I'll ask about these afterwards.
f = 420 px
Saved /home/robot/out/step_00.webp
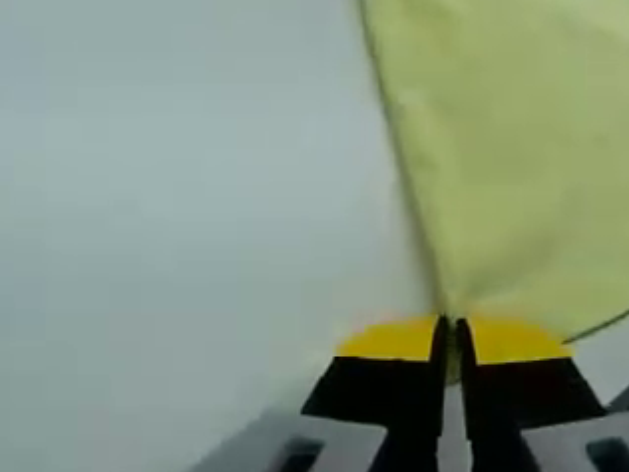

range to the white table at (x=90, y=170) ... 112 mm
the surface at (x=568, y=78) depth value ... 180 mm
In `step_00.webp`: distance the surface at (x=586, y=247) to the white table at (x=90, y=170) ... 188 mm
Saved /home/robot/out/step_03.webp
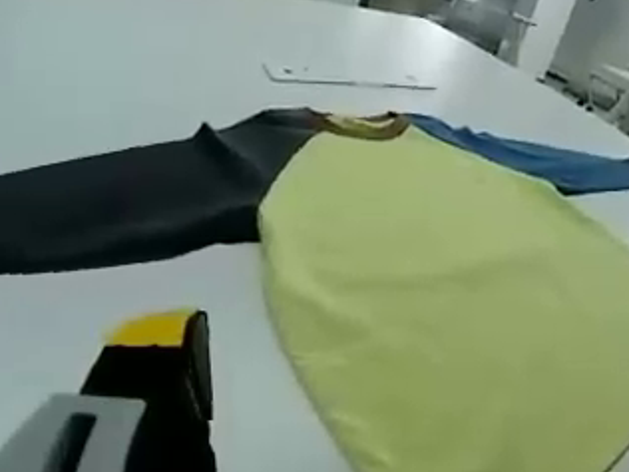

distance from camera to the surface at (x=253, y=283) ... 267 mm
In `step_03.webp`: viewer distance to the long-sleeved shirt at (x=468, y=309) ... 273 mm
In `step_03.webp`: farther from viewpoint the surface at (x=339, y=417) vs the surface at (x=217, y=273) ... the surface at (x=217, y=273)
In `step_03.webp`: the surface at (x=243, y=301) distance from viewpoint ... 255 mm
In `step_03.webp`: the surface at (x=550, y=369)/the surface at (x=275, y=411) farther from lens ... the surface at (x=550, y=369)
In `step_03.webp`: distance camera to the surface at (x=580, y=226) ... 380 mm
